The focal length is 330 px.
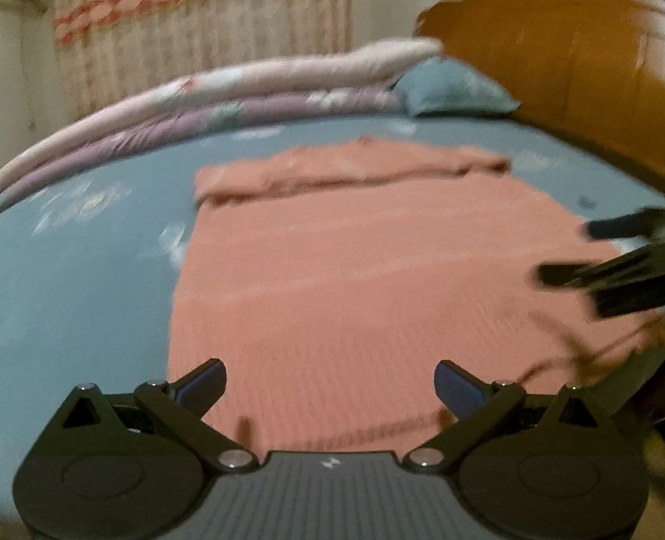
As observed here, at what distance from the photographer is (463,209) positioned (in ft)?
1.148

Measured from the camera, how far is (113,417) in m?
0.063

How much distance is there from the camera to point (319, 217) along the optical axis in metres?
0.345

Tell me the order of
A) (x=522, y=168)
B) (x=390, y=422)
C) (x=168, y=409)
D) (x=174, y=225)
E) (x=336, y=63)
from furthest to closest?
(x=336, y=63) → (x=522, y=168) → (x=174, y=225) → (x=390, y=422) → (x=168, y=409)

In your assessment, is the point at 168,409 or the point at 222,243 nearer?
the point at 168,409

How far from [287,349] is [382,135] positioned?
0.662m

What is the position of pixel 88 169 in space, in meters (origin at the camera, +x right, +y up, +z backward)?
(-0.809, 0.349, -0.819)

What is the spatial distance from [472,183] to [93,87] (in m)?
2.700

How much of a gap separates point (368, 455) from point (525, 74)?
4.217ft

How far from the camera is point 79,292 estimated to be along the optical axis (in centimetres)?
26.6

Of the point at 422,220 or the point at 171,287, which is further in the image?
the point at 422,220

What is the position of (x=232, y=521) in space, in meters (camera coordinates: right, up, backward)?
(-0.017, -0.041, -0.040)

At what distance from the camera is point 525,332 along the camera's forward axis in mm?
197

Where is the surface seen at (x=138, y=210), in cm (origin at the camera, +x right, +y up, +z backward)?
(-29.9, 9.6, -43.1)

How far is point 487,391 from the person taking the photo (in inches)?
3.68

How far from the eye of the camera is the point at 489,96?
0.925 metres

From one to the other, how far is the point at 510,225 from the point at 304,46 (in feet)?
8.198

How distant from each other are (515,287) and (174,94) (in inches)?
41.10

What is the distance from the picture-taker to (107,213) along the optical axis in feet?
1.453

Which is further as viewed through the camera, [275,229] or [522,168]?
[522,168]

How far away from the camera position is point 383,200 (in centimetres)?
37.4

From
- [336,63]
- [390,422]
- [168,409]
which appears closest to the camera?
[168,409]

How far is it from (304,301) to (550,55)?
1172 millimetres
